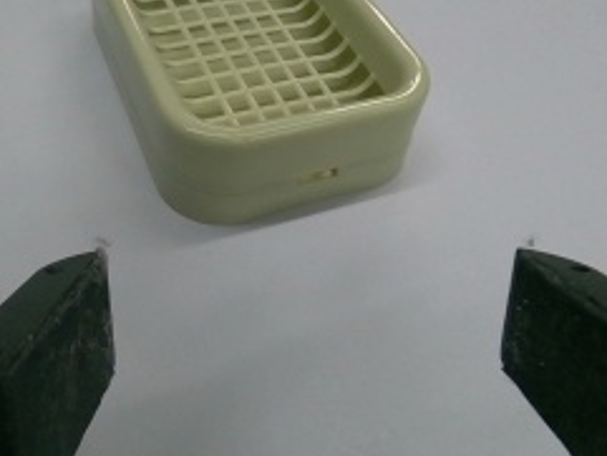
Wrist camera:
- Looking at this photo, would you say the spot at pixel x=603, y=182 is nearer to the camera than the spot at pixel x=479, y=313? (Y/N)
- N.
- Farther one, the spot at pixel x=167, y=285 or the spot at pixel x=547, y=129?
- My answer is the spot at pixel x=547, y=129.
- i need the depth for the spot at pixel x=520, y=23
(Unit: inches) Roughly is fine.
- The camera is 10 in from the spot at pixel x=520, y=23.
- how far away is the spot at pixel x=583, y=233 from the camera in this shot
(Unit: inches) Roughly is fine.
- It's roughly 7 in from the lens.
